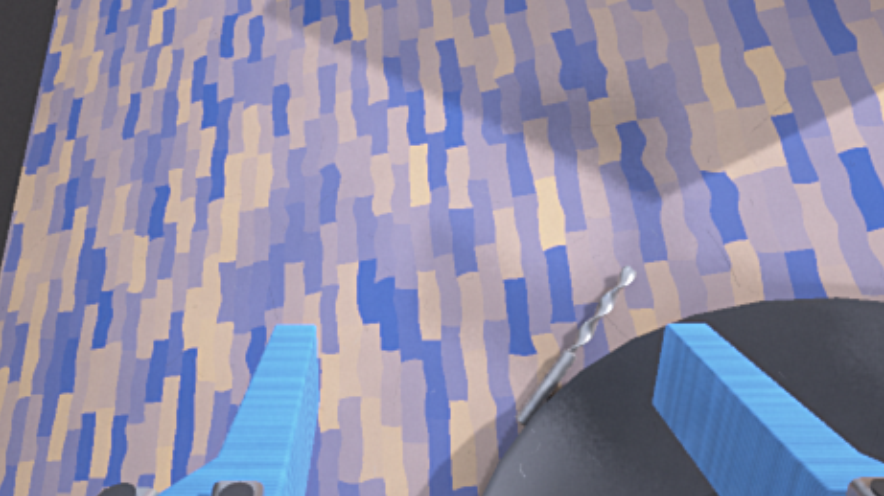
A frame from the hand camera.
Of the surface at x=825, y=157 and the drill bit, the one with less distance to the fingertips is the drill bit.
